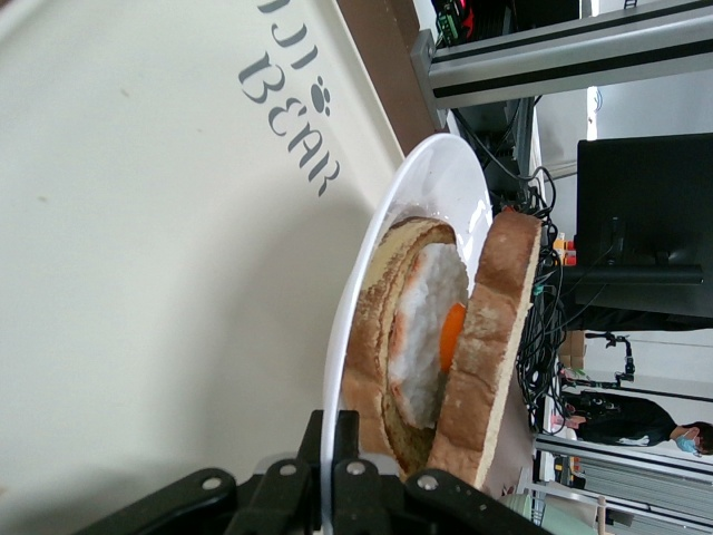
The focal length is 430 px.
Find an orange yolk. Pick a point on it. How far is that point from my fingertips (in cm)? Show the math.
Where the fingertips would meet: pixel (333, 435), depth ≈ 16.4 cm
Orange yolk: pixel (449, 328), depth ≈ 19.8 cm
Forward = object depth - fingertip depth = 19.8 - 16.4 = 3.4 cm
Right of the fingertips ≈ 5.1 cm
Down from the fingertips ≈ -3.7 cm
Straight-line distance = sqrt(forward^2 + right^2 + down^2) = sqrt(3.4^2 + 5.1^2 + (-3.7)^2) = 7.2 cm
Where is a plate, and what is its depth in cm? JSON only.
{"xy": [439, 183], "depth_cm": 22.1}
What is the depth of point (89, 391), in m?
0.126
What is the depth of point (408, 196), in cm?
20.1
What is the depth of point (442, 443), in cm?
16.5
